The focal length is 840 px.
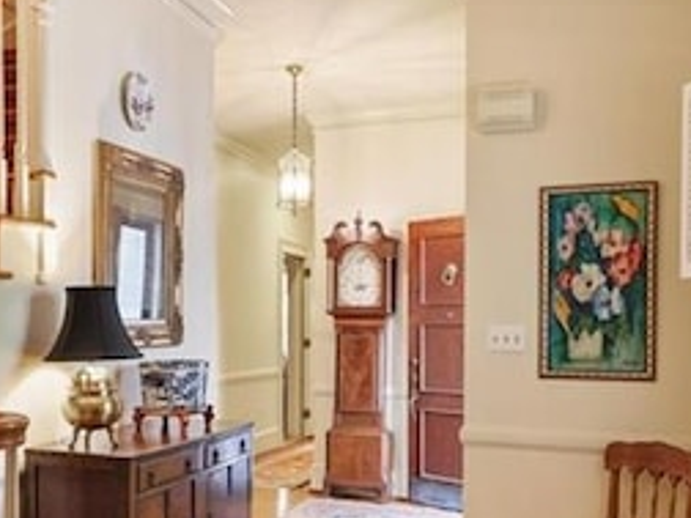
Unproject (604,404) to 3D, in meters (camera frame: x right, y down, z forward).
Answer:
(1.09, 0.64, 3.84)

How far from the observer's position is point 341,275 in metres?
6.56

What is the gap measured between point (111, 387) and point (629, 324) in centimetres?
222

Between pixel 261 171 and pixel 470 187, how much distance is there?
4756mm

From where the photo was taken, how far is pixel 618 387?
12.6 ft

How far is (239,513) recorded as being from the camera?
12.3 ft

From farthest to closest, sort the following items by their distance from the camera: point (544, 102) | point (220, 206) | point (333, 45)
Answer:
point (220, 206) → point (333, 45) → point (544, 102)

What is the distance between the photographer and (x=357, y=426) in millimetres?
6396

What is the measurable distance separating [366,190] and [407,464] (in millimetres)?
2140

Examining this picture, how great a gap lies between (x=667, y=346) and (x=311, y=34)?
259 cm

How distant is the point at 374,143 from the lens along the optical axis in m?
6.75

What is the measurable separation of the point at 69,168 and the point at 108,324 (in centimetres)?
71

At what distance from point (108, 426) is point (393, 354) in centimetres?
375

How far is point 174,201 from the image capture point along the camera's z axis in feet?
13.3

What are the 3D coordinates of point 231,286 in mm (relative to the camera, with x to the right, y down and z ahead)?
(-1110, 269, 7852)

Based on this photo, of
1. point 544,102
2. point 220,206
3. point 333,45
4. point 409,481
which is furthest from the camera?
point 220,206

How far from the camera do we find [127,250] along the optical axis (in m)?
3.62

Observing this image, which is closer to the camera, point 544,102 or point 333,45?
point 544,102

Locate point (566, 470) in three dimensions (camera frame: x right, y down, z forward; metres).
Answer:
(0.94, 0.95, 3.86)

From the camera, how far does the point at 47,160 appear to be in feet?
10.1

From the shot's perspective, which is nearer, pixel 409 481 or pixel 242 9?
pixel 242 9

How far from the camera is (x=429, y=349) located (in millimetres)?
6459
